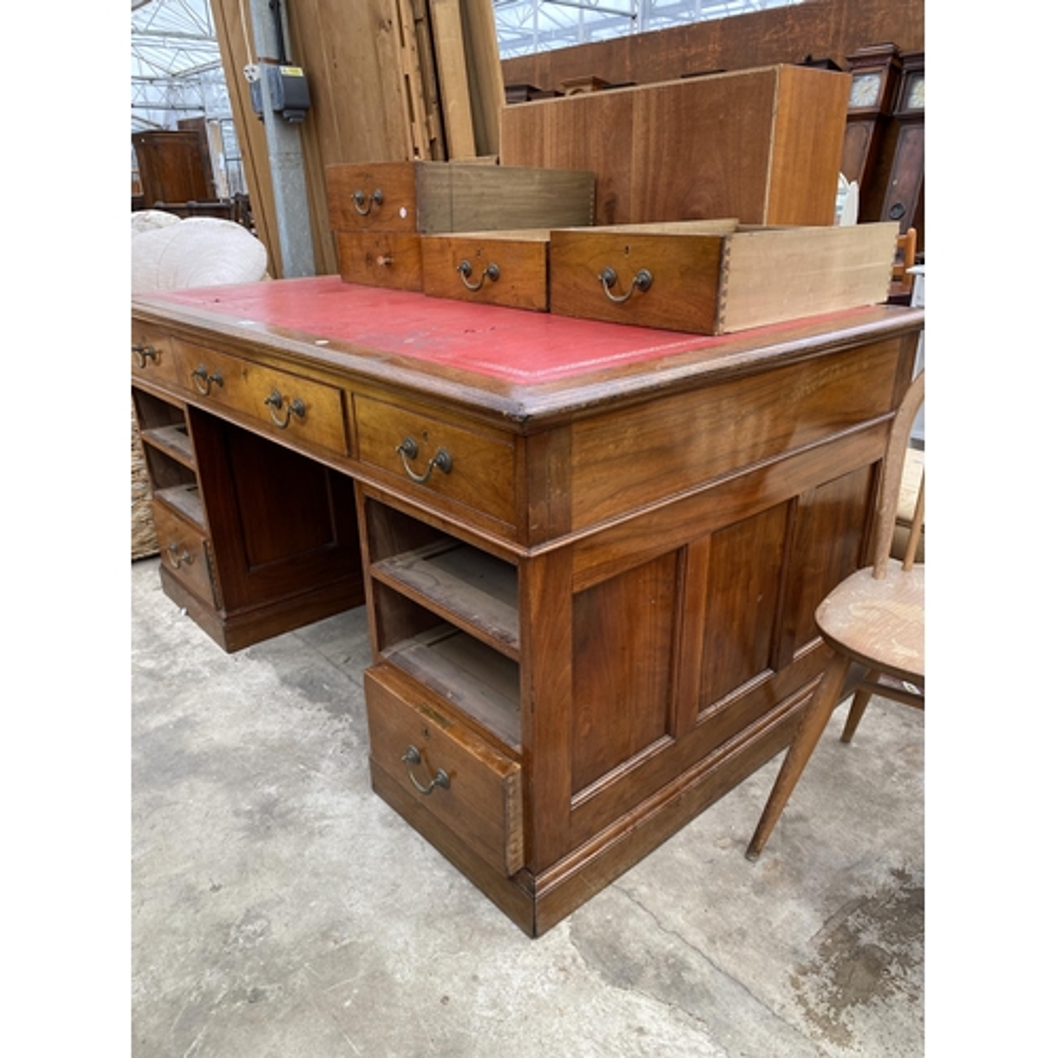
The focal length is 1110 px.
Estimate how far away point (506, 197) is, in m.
2.400
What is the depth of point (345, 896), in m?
1.991
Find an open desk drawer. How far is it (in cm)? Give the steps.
Pixel: (716, 271)
Edges: (551, 276), (889, 267)
Apparent size = sqrt((889 - 551)^2 + (276 - 267)^2) = 338 px
Real size: about 57.4 cm
Distance = focal length * real size / apparent size = 1110 * 57.4 / 338 = 188.5 cm
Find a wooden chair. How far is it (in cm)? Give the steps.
Pixel: (868, 629)
Edges: (754, 858), (923, 371)
Apparent size = sqrt((923 - 754)^2 + (858 - 371)^2) = 515 px
Real size: about 89.7 cm
Distance = focal length * real size / apparent size = 1110 * 89.7 / 515 = 193.3 cm
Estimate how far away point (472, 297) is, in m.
2.199
